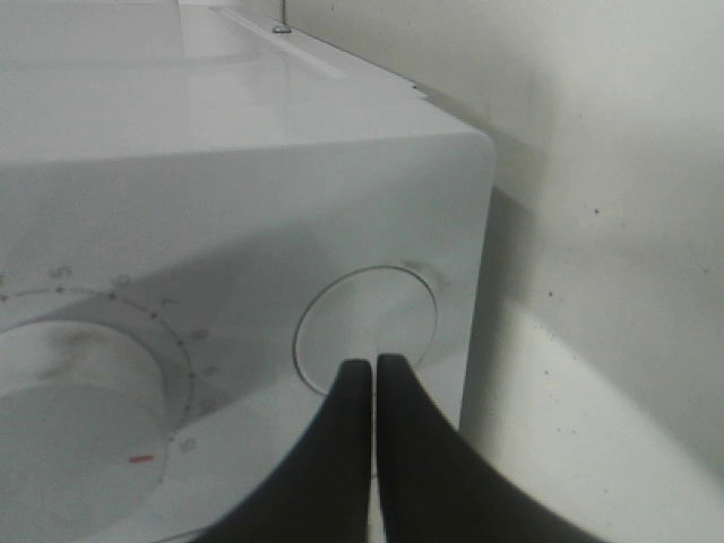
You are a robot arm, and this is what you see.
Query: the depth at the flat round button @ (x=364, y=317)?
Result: Looks like 124 mm.
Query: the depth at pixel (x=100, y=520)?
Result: Looks like 101 mm.
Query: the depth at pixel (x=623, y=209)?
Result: Looks like 115 mm.
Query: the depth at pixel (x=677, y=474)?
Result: Looks like 109 mm.
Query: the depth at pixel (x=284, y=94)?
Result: Looks like 143 mm.
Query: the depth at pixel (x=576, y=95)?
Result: Looks like 124 mm.
